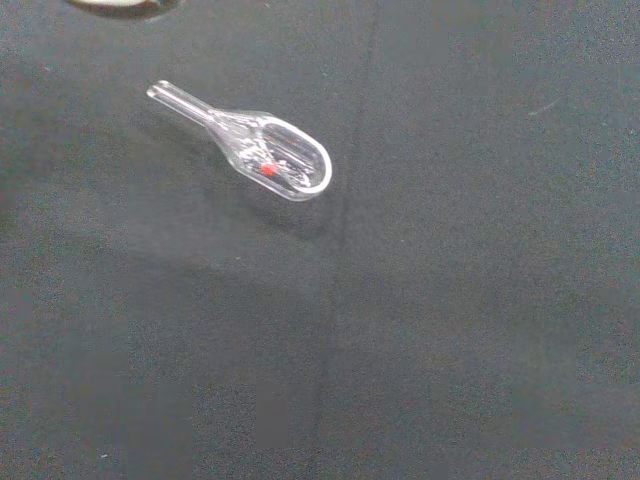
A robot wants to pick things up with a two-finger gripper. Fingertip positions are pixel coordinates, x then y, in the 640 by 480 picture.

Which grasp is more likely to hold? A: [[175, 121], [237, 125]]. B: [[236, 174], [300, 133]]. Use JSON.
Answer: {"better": "B", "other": "too_narrow"}

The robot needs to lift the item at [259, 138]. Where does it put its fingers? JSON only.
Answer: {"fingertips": [[222, 178], [253, 105]]}

